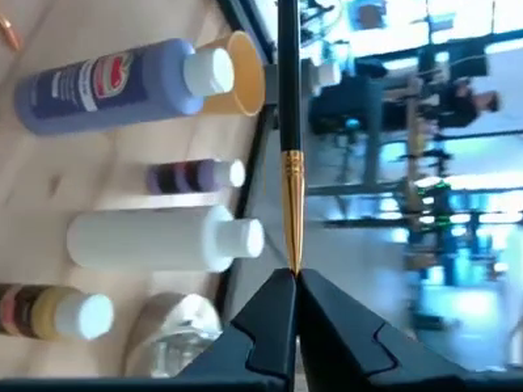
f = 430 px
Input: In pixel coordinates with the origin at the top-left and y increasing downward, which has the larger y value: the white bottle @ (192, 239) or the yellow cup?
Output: the white bottle
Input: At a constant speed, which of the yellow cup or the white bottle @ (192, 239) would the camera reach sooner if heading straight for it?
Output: the white bottle
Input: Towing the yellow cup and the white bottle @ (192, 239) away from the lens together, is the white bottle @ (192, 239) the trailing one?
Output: yes
